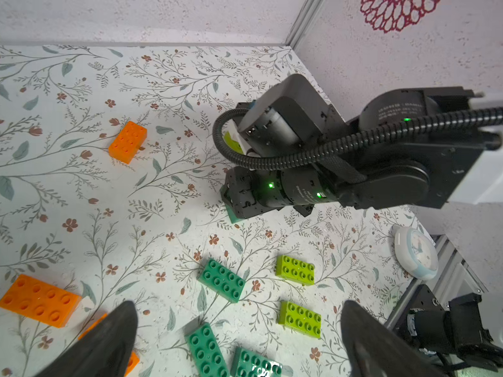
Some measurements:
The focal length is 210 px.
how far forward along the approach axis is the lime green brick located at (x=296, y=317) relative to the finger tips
14.6 cm
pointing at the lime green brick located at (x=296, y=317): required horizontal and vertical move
8.2 cm right, 22.1 cm down
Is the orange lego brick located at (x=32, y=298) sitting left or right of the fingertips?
Left
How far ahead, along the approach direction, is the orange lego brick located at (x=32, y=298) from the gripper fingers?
9.3 cm
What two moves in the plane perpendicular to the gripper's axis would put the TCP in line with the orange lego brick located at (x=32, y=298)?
22.4 cm left, 11.3 cm down
